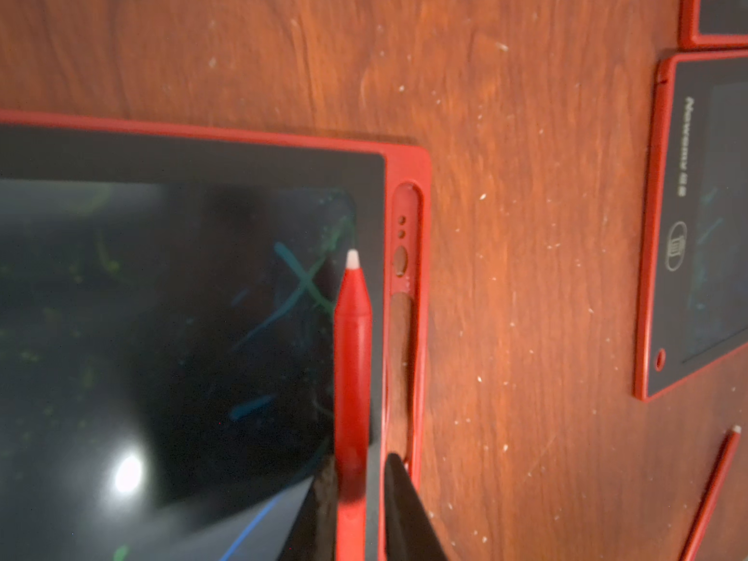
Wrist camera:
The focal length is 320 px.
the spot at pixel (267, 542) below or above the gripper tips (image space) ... below
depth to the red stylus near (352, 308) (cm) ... 7.5
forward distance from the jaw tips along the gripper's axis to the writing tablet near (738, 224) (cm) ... 9.4
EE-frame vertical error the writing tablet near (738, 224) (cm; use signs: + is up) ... +3.9
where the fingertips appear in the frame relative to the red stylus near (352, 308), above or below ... below
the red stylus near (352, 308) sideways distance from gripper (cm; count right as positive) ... -0.3
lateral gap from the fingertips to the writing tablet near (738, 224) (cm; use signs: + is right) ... +18.7
